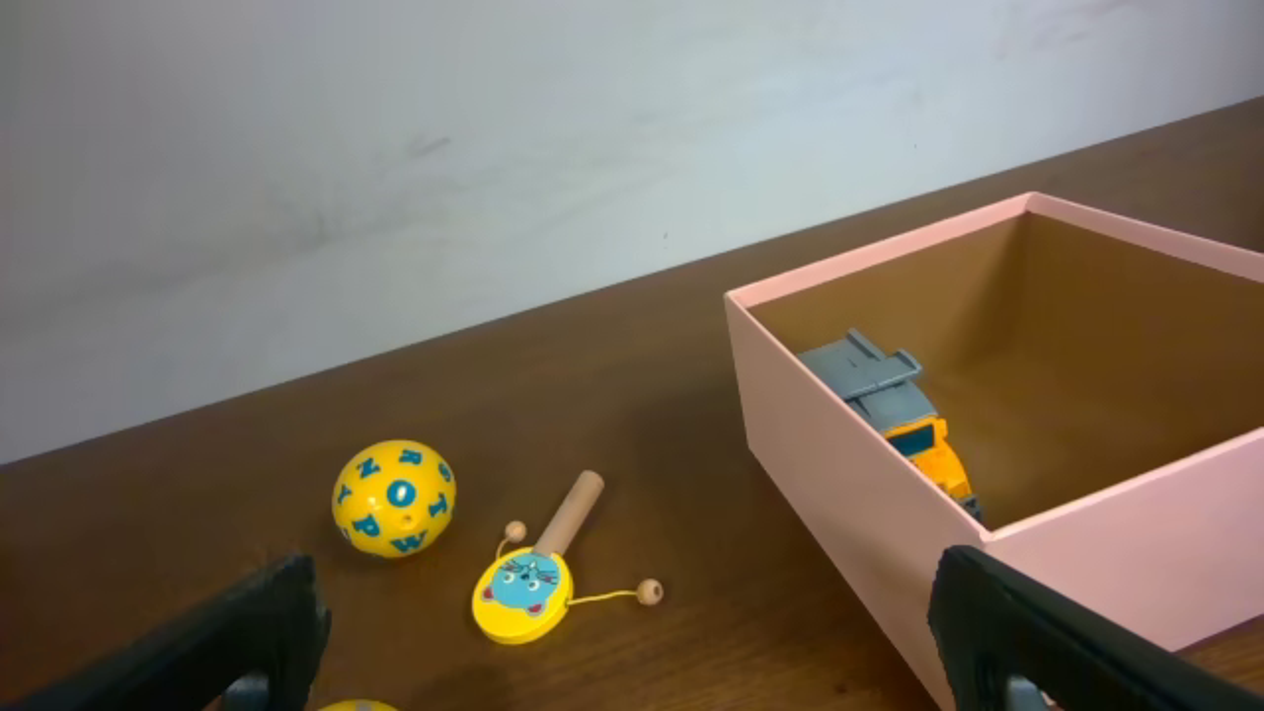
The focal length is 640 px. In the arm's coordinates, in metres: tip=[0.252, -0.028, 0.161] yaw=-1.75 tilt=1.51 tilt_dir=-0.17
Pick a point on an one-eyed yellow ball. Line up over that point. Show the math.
One-eyed yellow ball: at (397, 482)
Where the gripper would land: below the image
Offset right in the image ≈ -0.149 m
Offset up in the image ≈ 0.189 m
Image right, in the arm's axes = (cos(yaw), sin(yaw)) = (cos(-1.75), sin(-1.75)) = (-0.178, -0.984)
Image up, in the arm's axes = (-sin(yaw), cos(yaw)) = (0.984, -0.178)
Move = offset right * image right + offset up * image up = -0.149 * (-0.178, -0.984) + 0.189 * (0.984, -0.178) = (0.212, 0.113) m
Target = tip + move = (0.252, -0.028) + (0.212, 0.113) = (0.464, 0.085) m
Length of the move = sqrt(0.212^2 + 0.113^2) = 0.240 m
Lined up before the move (within 0.02 m)? 0.240 >= 0.02, so no
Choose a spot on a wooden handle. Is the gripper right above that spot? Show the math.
Wooden handle: at (573, 512)
Where the gripper would land: below the image
Offset right in the image ≈ -0.067 m
Offset up in the image ≈ 0.194 m
Image right, in the arm's axes = (cos(yaw), sin(yaw)) = (cos(-1.75), sin(-1.75)) = (-0.178, -0.984)
Image up, in the arm's axes = (-sin(yaw), cos(yaw)) = (0.984, -0.178)
Move = offset right * image right + offset up * image up = -0.067 * (-0.178, -0.984) + 0.194 * (0.984, -0.178) = (0.203, 0.031) m
Target = tip + move = (0.252, -0.028) + (0.203, 0.031) = (0.455, 0.003) m
Length of the move = sqrt(0.203^2 + 0.031^2) = 0.205 m
Lined up (within 0.02 m)? 0.205 >= 0.02, so no
